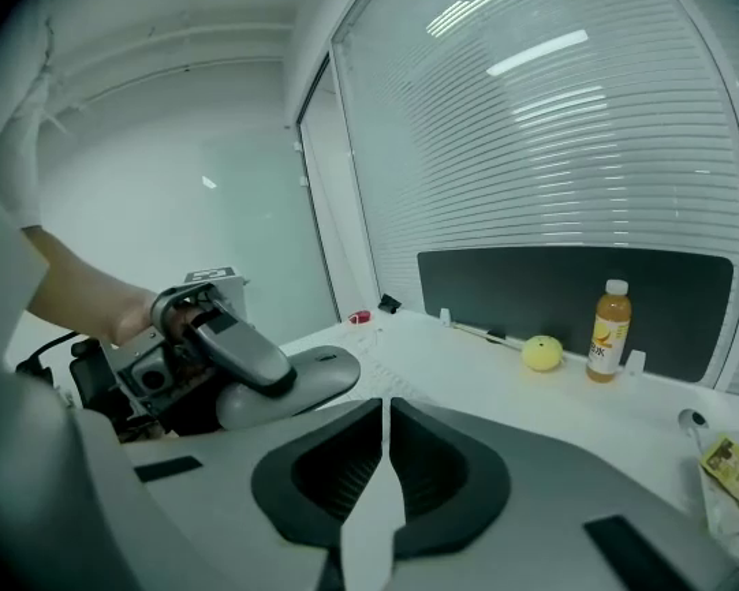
<question>How far from the camera would you say the point at (522,240) is? In metres, please. Tell me briefly.</question>
<answer>I'd estimate 0.376 metres.</answer>
<question>Where along the depth axis is the point at (574,314), counting from the camera? In metres, please. Tell me briefly.</question>
<answer>Estimated at 0.296 metres.</answer>
<question>closer one? the point at (377,281) / the point at (402,239)
Tell me briefly.</question>
<answer>Going with the point at (402,239).</answer>
<question>Which is the closer of the two, the point at (238,138) or the point at (426,451)? Tell me briefly.</question>
<answer>It looks like the point at (426,451) is nearer.</answer>
<question>Could you estimate how far the point at (429,246) is from the camera? In metres, please. Tell me briefly.</question>
<answer>Its depth is about 0.636 metres.</answer>
<question>Let me check the distance from the point at (522,240) to the point at (377,281). In metres, please. Tell me briefly.</question>
<answer>Approximately 0.694 metres.</answer>
<question>What's the straight distance from the point at (238,138) over to the point at (402,239)? In metres, please. Tell me briefly.</question>
<answer>Around 1.810 metres.</answer>
